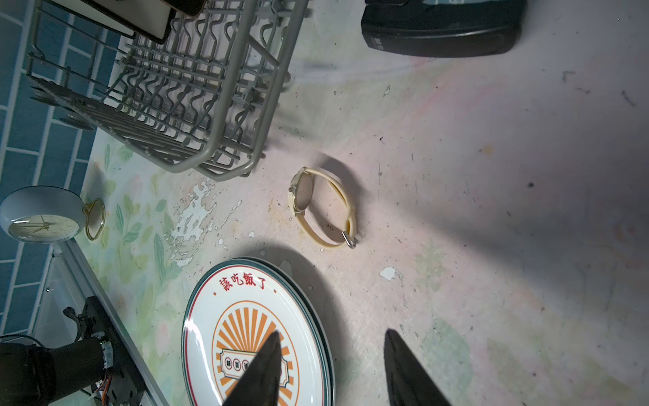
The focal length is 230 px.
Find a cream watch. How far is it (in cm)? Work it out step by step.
Position in the image: (301, 190)
Edge pixels: (297, 173), (351, 247)
Size in pixels = √((351 - 297)² + (247 - 173)²) = 92 px
Real size ≈ 7.0 cm
Depth = focal length × real size / size in pixels = 230 × 7.0 / 92 = 17.5 cm
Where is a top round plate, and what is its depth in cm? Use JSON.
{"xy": [244, 303], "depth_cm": 22.4}
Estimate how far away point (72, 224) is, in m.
0.38
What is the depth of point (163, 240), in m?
0.32
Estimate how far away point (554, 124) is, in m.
0.14
